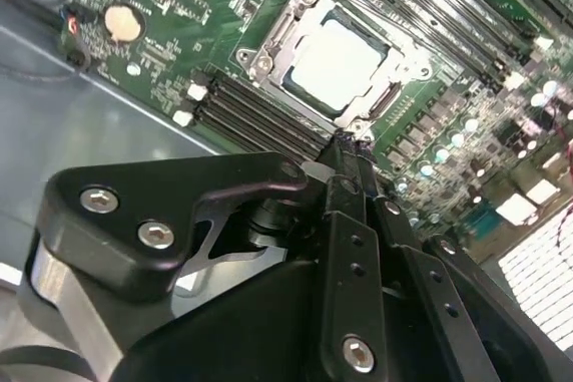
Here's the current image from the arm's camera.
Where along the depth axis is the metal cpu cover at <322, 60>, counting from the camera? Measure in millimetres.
230 mm
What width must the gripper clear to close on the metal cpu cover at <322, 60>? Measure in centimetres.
7.6 cm
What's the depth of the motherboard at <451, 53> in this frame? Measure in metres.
0.233 m
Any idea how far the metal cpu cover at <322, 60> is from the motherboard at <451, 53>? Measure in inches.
3.0 in
